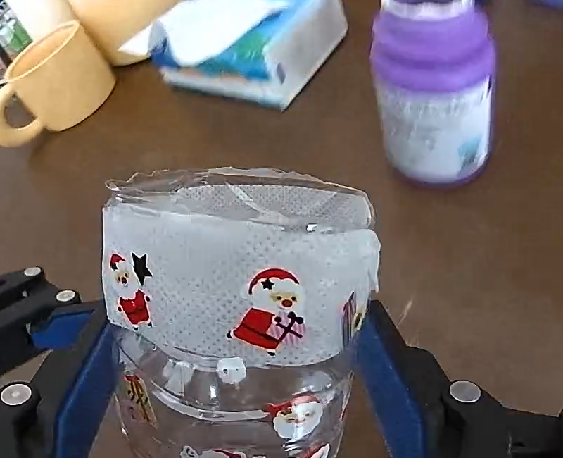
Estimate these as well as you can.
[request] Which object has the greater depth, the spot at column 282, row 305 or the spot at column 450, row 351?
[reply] the spot at column 450, row 351
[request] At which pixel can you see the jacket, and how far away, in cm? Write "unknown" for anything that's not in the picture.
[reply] unknown
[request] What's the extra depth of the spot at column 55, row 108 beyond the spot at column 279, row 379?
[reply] roughly 26.6 centimeters
